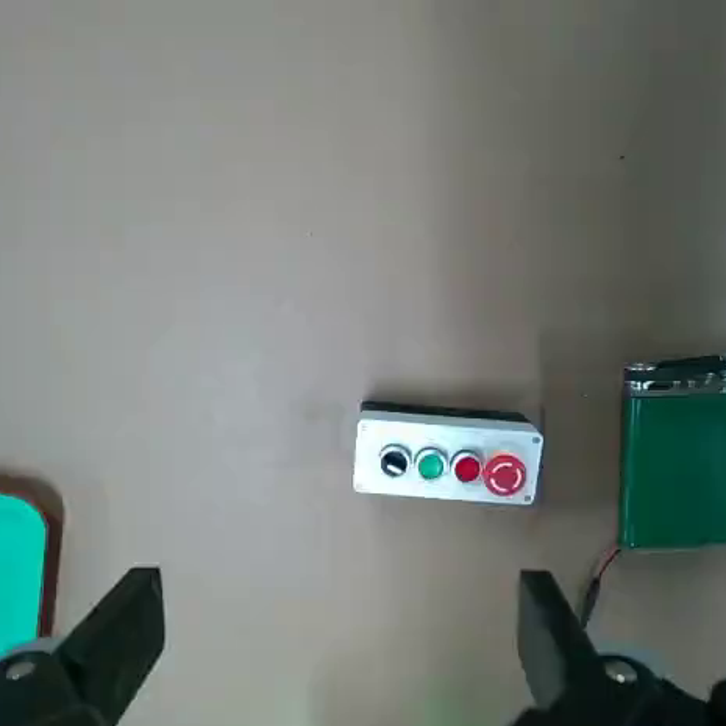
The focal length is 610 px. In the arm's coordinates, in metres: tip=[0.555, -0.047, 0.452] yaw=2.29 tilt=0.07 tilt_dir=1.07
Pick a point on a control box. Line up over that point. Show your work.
Control box: pixel (414, 451)
Going straight down, the gripper lands at: (365, 346)
Gap right in the image ≈ 0.044 m
Gap up in the image ≈ -0.088 m
Image right, in the arm's axes = (cos(yaw), sin(yaw)) = (cos(2.29), sin(2.29)) = (-0.659, 0.752)
Image up, in the arm's axes = (-sin(yaw), cos(yaw)) = (-0.752, -0.659)
Move = gap right · image right + gap up · image up = 0.044 · (-0.659, 0.752) + (-0.088) · (-0.752, -0.659) = (0.037, 0.091) m
Goal = tip + move = (0.555, -0.047) + (0.037, 0.091) = (0.592, 0.044) m
Distance to move = √(0.037² + 0.091²) = 0.098 m
Lined up to begin with (within 0.02 m)? 0.098 ≥ 0.02, so no
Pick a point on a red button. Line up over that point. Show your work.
Red button: pixel (505, 475)
Going straight down, the gripper lands at: (365, 346)
Gap right in the image ≈ 0.124 m
Gap up in the image ≈ -0.106 m
Image right, in the arm's axes = (cos(yaw), sin(yaw)) = (cos(2.29), sin(2.29)) = (-0.659, 0.752)
Image up, in the arm's axes = (-sin(yaw), cos(yaw)) = (-0.752, -0.659)
Move = gap right · image right + gap up · image up = 0.124 · (-0.659, 0.752) + (-0.106) · (-0.752, -0.659) = (-0.002, 0.163) m
Goal = tip + move = (0.555, -0.047) + (-0.002, 0.163) = (0.553, 0.116) m
Distance to move = √((-0.002)² + 0.163²) = 0.163 m
Lined up to begin with (within 0.02 m)? 0.163 ≥ 0.02, so no
